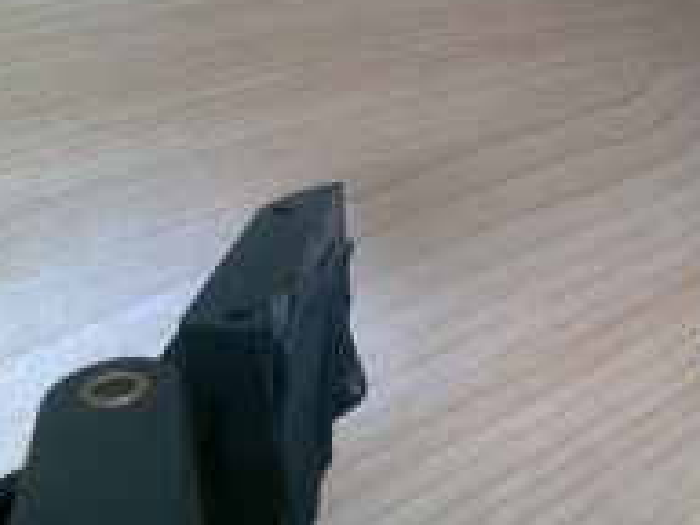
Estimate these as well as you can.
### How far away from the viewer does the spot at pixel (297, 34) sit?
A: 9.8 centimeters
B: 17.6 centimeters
B: 17.6 centimeters

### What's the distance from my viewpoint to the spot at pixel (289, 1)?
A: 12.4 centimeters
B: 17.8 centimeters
B: 17.8 centimeters

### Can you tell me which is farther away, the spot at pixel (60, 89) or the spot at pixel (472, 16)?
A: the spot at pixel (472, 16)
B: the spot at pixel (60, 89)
A: the spot at pixel (472, 16)

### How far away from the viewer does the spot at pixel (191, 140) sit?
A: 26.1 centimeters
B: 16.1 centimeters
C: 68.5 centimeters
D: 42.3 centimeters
B: 16.1 centimeters

